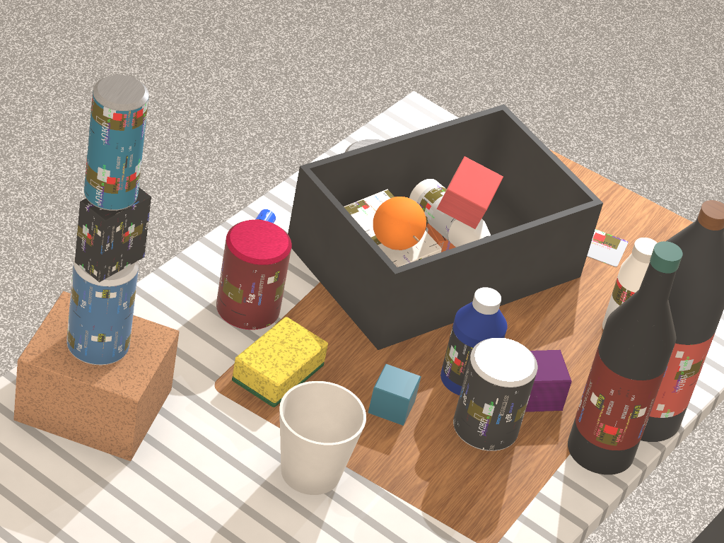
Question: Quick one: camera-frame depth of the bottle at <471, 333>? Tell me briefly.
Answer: The depth of the bottle at <471, 333> is 2.34 m.

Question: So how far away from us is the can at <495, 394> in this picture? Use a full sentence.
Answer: The z-distance from the camera to the can at <495, 394> is 2.28 m.

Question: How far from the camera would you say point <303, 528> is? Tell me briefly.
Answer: The distance from the camera to point <303, 528> is 2.22 m.

